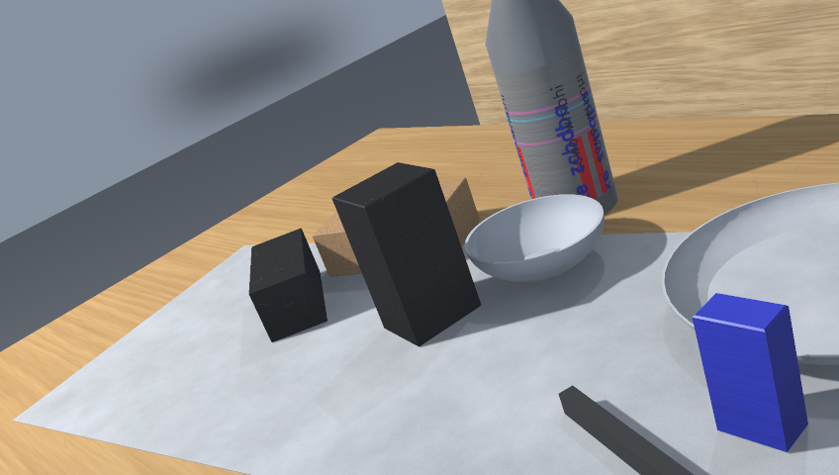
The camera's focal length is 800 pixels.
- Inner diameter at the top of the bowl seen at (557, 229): 9.0 centimetres
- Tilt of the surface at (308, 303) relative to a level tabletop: 90 deg
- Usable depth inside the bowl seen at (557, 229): 2.9 centimetres
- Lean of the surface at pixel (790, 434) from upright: 0 deg
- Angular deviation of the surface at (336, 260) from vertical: 0 deg
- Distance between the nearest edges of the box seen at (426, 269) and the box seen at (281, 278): 5.7 centimetres
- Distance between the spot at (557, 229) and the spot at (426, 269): 11.9 centimetres
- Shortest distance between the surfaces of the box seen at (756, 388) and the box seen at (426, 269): 19.3 centimetres
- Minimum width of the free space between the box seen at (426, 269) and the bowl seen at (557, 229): 0.8 centimetres
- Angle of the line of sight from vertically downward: 68 deg
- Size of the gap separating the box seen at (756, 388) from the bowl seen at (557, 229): 15.1 centimetres
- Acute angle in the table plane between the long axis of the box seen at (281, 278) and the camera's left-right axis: 79 deg
